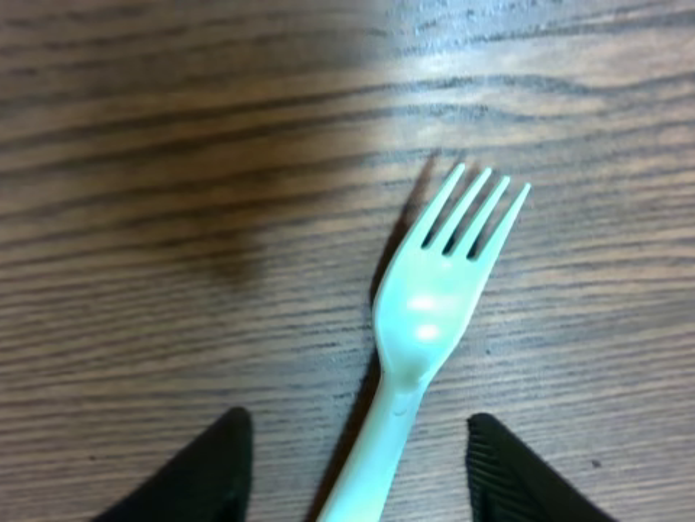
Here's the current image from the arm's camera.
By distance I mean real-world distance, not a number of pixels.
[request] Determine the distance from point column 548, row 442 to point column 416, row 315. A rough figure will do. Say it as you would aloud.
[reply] Sixty-eight millimetres.
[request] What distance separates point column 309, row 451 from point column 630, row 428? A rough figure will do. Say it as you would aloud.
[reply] Ninety-eight millimetres.
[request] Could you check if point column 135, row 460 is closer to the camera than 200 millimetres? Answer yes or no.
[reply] Yes.
